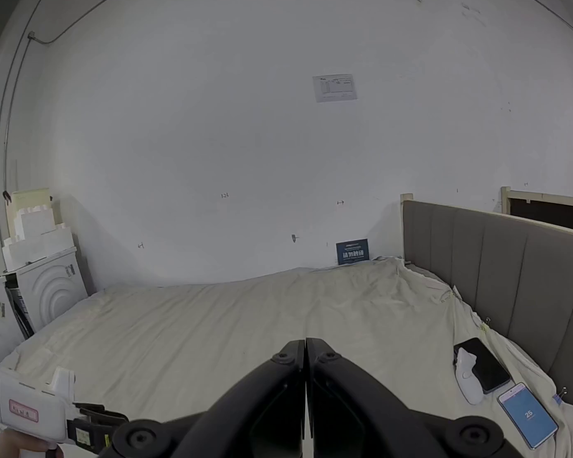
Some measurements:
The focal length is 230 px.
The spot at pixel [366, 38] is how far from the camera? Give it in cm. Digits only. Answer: 104.3
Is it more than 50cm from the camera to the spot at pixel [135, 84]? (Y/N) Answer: Y
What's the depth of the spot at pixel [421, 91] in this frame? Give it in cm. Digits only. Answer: 107.4
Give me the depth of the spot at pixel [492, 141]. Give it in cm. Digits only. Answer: 106.6
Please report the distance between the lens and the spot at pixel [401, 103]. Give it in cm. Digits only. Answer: 110.3
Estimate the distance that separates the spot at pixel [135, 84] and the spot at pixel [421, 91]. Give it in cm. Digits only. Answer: 179.8
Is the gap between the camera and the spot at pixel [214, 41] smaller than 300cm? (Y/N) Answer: Y
